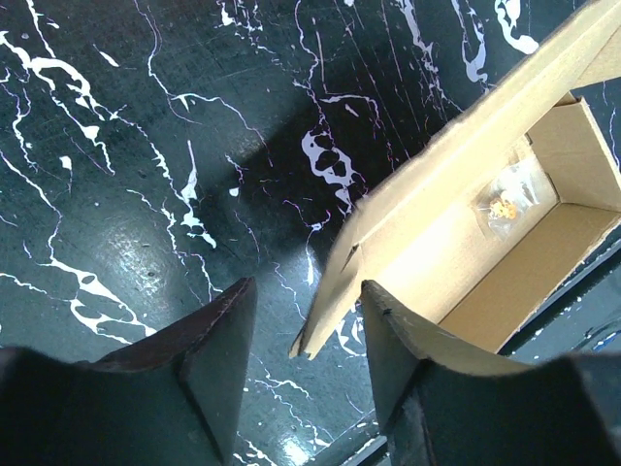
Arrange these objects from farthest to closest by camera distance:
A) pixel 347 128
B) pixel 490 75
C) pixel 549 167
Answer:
1. pixel 549 167
2. pixel 490 75
3. pixel 347 128

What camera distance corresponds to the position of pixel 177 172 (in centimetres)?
21.9

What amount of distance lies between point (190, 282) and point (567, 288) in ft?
1.077

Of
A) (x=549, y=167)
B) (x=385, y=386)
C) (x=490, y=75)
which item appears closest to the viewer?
(x=385, y=386)

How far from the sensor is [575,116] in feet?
0.779

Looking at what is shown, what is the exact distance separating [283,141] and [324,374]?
0.165 meters

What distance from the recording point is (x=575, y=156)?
0.261 m

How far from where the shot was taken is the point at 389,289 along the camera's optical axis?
0.896 feet

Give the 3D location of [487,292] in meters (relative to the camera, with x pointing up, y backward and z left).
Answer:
(-0.042, -0.284, -0.132)

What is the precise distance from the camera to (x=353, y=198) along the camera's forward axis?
0.254 metres

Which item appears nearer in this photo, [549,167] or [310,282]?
[310,282]

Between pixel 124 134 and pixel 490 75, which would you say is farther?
pixel 490 75

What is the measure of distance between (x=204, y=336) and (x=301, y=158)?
17.0 cm

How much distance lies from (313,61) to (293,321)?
0.167m

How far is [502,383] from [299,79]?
21.9cm

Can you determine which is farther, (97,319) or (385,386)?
(97,319)

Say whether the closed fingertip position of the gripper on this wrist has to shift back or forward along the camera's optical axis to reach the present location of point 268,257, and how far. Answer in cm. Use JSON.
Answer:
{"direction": "forward", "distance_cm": 9.5}

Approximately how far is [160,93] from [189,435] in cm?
19.1

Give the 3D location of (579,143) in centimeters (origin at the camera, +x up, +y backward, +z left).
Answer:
(6.3, -25.1, -18.0)

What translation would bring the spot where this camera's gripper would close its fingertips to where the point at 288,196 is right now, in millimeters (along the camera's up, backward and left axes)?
(45, -92, 13)

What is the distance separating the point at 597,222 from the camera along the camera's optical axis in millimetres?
276

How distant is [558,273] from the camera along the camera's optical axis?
26.4 cm

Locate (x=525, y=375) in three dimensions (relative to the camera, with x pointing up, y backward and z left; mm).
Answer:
(-15, -42, -24)

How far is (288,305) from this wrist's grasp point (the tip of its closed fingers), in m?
0.109

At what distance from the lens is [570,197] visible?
11.67 inches

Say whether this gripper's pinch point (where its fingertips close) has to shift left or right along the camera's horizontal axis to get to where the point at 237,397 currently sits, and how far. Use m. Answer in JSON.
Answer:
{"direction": "left", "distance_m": 0.021}

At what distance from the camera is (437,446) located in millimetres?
67
